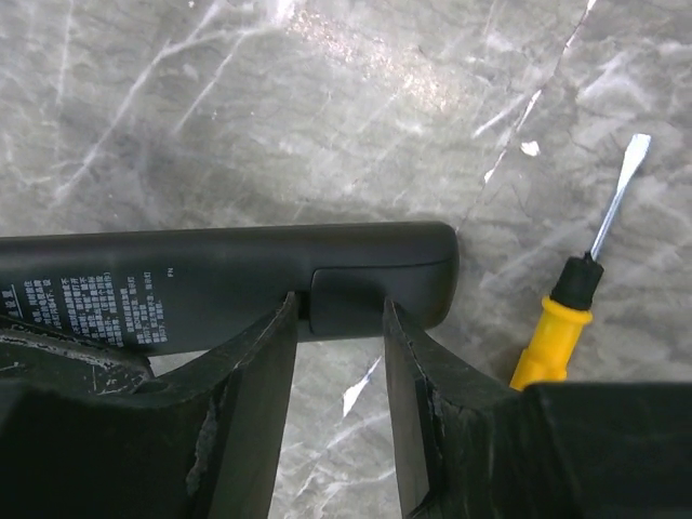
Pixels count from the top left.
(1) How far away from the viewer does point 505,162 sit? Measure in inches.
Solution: 6.8 inches.
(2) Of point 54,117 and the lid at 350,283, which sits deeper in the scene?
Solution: Point 54,117.
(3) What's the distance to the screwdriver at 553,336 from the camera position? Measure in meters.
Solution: 0.167 meters.
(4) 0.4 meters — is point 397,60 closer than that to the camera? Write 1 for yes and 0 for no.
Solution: 1
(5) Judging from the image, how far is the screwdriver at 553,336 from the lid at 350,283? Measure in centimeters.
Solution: 8.4 centimeters.
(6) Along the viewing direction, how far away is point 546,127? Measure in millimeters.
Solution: 167 millimeters.
